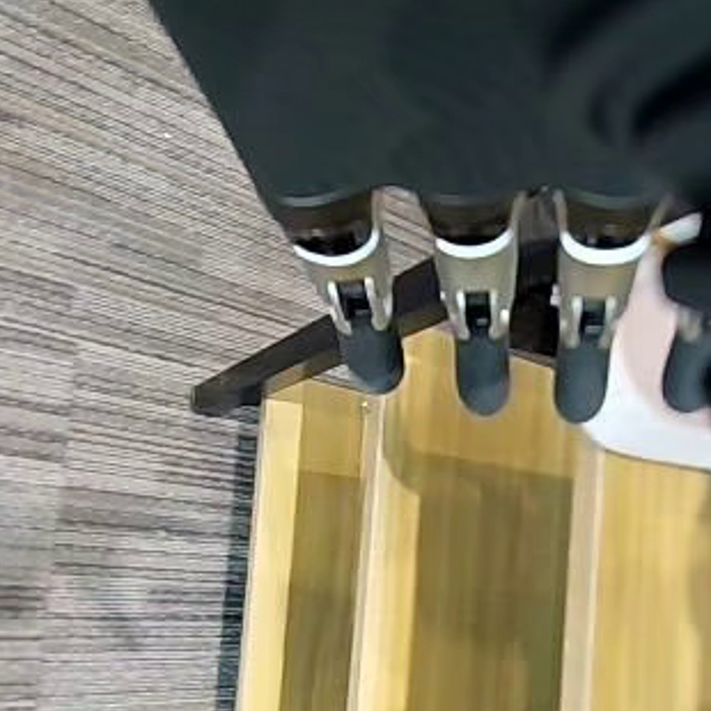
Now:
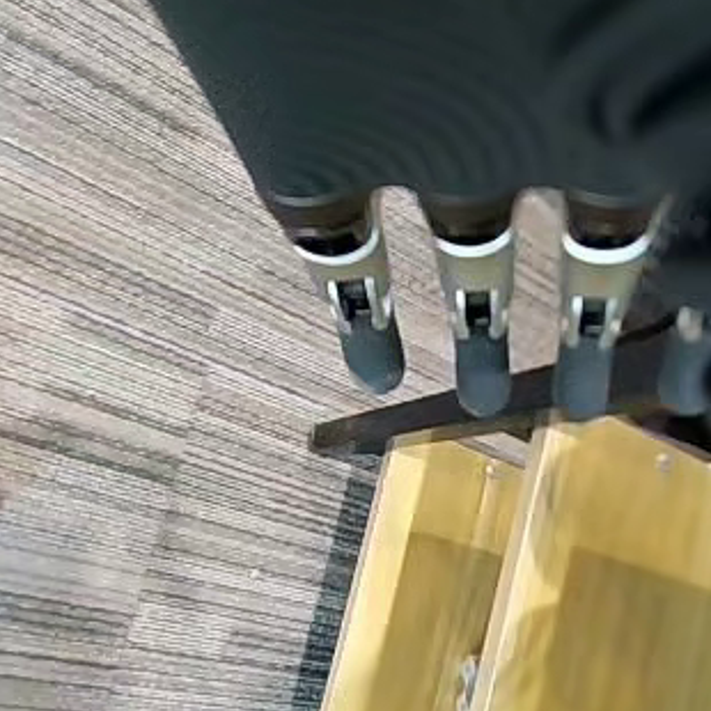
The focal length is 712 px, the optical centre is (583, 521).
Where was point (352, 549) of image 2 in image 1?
[249, 499]
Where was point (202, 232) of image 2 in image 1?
[47, 216]
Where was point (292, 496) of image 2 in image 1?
[184, 457]
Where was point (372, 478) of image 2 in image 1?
[255, 428]
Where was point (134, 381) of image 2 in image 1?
[6, 369]
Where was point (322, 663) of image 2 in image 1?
[238, 609]
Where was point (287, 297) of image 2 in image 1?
[144, 267]
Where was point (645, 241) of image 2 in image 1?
on the gripper
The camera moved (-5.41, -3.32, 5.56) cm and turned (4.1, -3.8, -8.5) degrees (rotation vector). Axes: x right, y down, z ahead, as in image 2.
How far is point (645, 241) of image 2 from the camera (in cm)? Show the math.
Same point in image 1: it moves with the camera, so can't triangulate
Estimated depth ~ 9.9 cm
